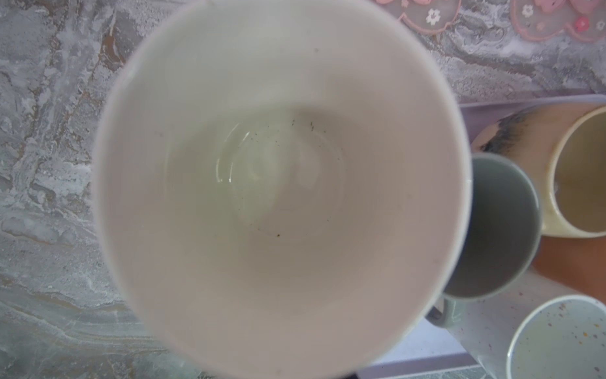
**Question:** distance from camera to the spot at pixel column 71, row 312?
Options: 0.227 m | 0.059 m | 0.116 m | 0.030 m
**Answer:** 0.227 m

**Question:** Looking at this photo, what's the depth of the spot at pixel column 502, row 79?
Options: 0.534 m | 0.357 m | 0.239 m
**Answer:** 0.239 m

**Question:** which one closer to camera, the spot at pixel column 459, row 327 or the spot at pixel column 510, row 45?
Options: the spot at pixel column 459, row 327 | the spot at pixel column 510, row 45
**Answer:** the spot at pixel column 459, row 327

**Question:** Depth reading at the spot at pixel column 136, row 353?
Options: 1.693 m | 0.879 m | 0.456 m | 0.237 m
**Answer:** 0.237 m

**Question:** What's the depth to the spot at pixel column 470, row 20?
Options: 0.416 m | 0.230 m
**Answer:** 0.230 m

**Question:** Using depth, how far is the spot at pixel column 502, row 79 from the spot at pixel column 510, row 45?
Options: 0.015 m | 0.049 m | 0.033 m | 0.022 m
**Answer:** 0.033 m

